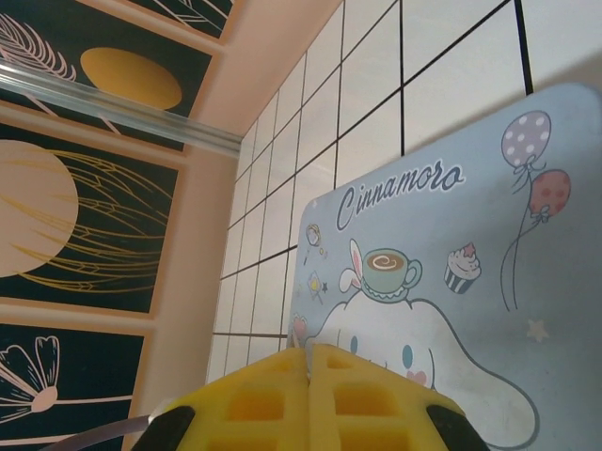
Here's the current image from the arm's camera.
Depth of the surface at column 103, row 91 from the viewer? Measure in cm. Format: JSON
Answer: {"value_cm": 73.3}
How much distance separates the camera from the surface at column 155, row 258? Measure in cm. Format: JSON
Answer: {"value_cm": 74.1}
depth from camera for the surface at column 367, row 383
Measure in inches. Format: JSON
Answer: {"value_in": 2.8}
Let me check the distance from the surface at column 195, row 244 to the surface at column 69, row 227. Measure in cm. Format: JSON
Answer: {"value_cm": 23.2}
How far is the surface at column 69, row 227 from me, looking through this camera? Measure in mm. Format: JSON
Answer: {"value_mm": 686}
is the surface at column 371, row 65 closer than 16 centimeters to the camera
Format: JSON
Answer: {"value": false}
